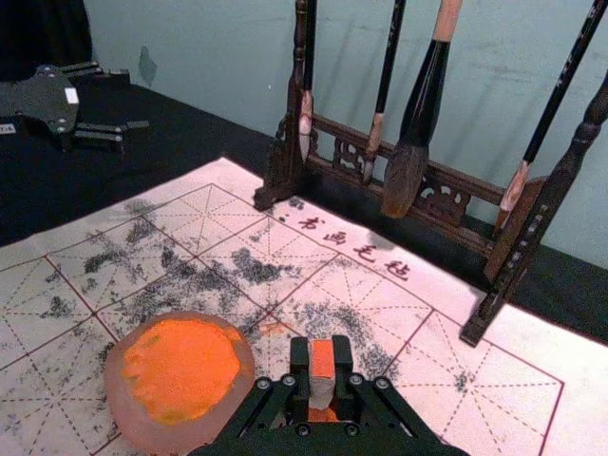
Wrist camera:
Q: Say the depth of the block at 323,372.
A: 14.8cm
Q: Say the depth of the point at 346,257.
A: 36.3cm
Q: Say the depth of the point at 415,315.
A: 30.9cm
